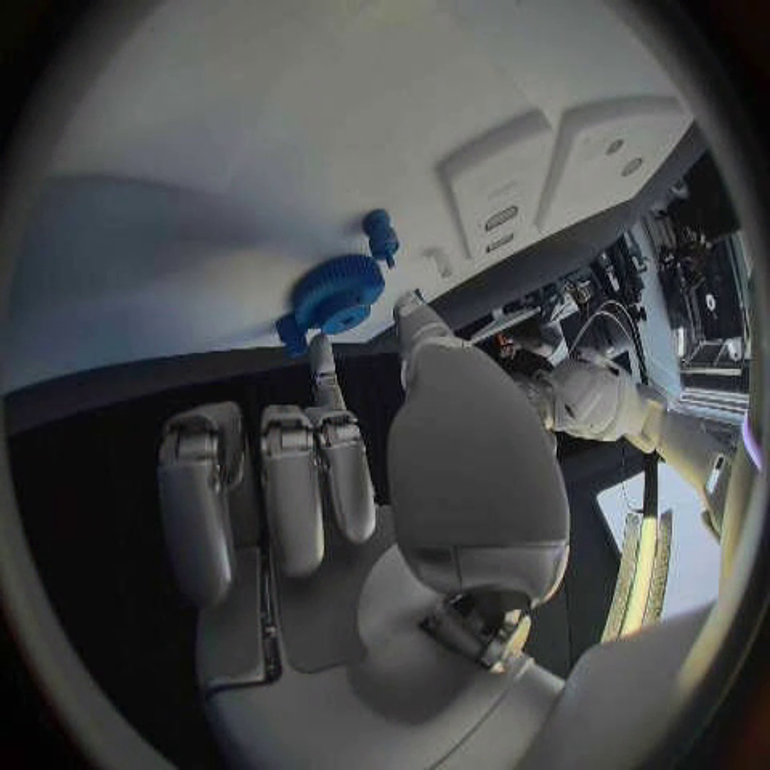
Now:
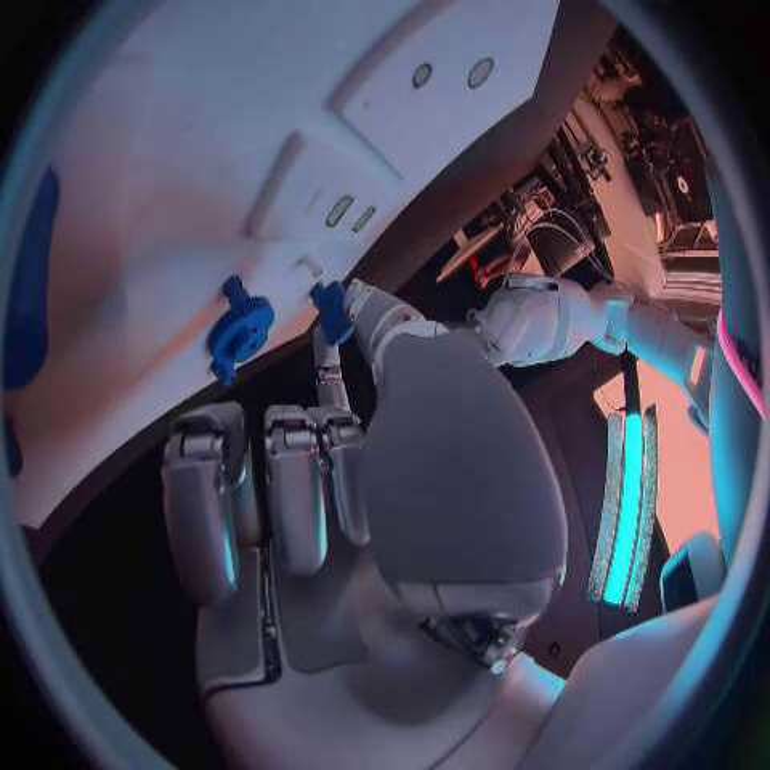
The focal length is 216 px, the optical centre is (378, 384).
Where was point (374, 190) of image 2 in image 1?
[523, 220]
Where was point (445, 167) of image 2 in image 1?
[556, 232]
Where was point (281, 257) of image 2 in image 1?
[426, 232]
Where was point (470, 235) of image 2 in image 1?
[508, 311]
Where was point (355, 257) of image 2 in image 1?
[453, 283]
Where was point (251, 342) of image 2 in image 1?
[348, 314]
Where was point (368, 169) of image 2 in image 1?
[538, 195]
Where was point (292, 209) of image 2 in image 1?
[490, 181]
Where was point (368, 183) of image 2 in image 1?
[527, 209]
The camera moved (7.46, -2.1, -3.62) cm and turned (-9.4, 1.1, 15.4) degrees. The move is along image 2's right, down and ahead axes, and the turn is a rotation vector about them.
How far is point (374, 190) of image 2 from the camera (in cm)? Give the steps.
In image 1: (523, 220)
Lens distortion: too large to triangulate
Depth: about 13.7 cm
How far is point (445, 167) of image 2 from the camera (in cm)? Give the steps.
In image 1: (556, 232)
Lens distortion: too large to triangulate
Depth: about 17.3 cm
